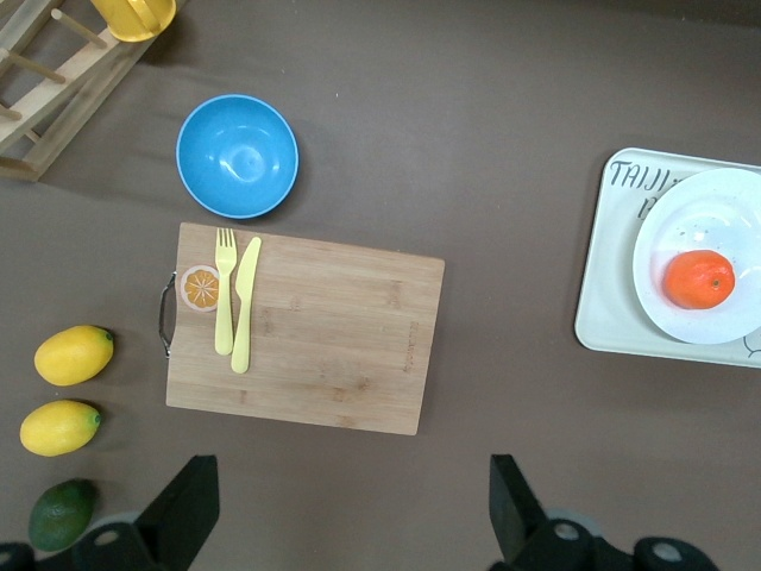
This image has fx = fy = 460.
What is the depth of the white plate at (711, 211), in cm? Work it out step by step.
True size: about 22.7 cm
Edge pixels: (696, 174), (696, 343)
Size in the image = 343 - 174 = 169 px
Distance from the camera = focal length * true size / size in the image = 460 * 22.7 / 169 = 61.8 cm
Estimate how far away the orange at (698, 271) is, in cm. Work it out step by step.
True size: about 7.3 cm
Edge pixels: (698, 250), (698, 308)
Size in the image = 308 - 250 = 58 px
Distance from the camera = focal length * true size / size in the image = 460 * 7.3 / 58 = 57.9 cm
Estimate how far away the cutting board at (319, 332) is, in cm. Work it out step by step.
True size: about 32.7 cm
Edge pixels: (176, 314), (431, 347)
Size in the image = sqrt((431 - 176)^2 + (347 - 314)^2) = 257 px
Distance from the camera = focal length * true size / size in the image = 460 * 32.7 / 257 = 58.5 cm
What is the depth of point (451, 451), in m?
0.638
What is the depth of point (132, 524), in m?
0.110
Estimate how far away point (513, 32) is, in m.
0.566
